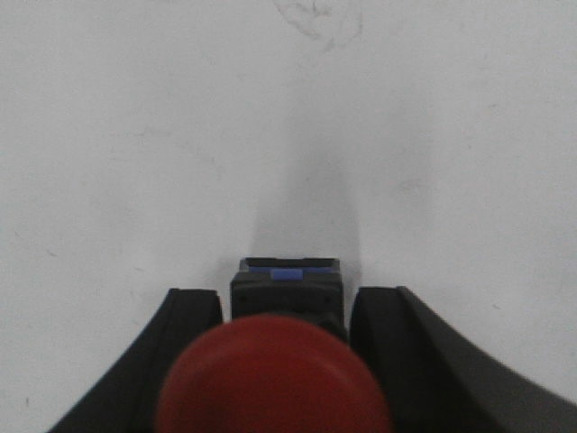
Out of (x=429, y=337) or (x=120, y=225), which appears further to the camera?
(x=120, y=225)

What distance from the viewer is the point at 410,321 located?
0.329ft

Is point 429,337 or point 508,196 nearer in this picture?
point 429,337

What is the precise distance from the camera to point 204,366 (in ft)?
0.242

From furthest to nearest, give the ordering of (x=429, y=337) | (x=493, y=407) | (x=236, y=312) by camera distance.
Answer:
1. (x=236, y=312)
2. (x=429, y=337)
3. (x=493, y=407)

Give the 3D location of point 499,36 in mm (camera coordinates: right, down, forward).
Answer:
(65, -51, 138)

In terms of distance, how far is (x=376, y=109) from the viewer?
142 millimetres

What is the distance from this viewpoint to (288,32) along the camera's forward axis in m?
0.143

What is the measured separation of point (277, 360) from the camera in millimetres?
76

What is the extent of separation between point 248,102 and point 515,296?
0.106m

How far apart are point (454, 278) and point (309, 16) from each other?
0.096 metres

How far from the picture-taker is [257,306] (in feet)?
0.367

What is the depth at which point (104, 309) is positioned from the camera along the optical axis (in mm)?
154

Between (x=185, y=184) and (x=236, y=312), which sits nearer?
(x=236, y=312)

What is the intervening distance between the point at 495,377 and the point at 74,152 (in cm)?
13.8

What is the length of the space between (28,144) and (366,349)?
5.05 inches

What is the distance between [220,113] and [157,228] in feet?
0.145

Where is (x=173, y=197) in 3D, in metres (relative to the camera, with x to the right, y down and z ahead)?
(-0.038, -0.002, 0.149)

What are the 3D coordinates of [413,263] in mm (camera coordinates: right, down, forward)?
(40, 20, 145)

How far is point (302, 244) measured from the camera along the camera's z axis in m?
0.147

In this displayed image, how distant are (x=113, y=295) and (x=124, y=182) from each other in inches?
1.53

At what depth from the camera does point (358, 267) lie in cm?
14.6

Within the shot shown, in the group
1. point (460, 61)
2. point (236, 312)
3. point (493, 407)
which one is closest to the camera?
point (493, 407)
